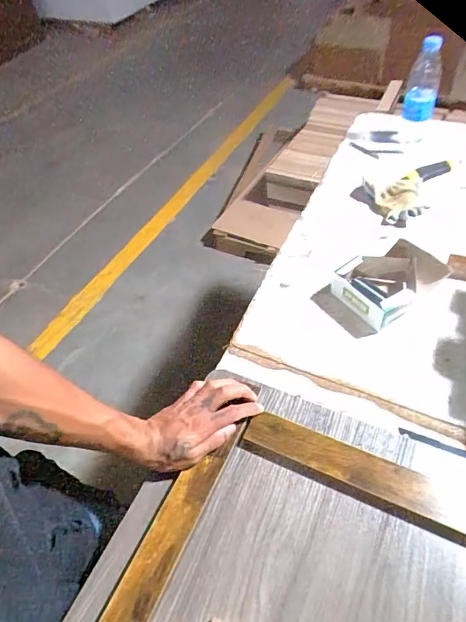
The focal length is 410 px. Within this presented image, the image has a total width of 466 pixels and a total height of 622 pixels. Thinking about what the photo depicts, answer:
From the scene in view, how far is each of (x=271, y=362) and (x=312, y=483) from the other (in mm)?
187

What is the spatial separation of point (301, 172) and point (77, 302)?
3.654 feet

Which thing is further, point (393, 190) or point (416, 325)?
point (393, 190)

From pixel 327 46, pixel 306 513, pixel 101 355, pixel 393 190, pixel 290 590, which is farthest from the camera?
pixel 327 46

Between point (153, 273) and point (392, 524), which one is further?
point (153, 273)

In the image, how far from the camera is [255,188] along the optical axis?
1806 mm

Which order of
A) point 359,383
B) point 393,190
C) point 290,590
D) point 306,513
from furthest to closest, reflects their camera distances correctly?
point 393,190 > point 359,383 > point 306,513 > point 290,590

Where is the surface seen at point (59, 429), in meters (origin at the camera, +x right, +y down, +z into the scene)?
(-0.170, 0.116, 0.410)

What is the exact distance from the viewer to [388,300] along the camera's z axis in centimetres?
60.5

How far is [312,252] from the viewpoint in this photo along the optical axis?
29.61 inches

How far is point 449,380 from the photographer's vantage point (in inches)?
22.52

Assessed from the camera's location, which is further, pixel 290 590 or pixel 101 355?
pixel 101 355

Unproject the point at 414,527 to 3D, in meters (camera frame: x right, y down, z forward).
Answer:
(0.197, 0.235, 0.452)

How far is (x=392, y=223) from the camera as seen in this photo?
76.7 centimetres

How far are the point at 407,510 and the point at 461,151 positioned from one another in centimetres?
73.7

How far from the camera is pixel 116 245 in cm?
203.9

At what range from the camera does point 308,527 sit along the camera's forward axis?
0.47 meters

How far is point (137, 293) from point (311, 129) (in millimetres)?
1039

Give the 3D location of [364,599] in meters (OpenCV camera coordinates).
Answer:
(0.133, 0.290, 0.420)

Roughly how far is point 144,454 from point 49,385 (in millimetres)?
151

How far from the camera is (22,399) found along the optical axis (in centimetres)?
37.5

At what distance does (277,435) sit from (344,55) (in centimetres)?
236.7

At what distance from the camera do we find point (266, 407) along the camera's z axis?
0.56 meters
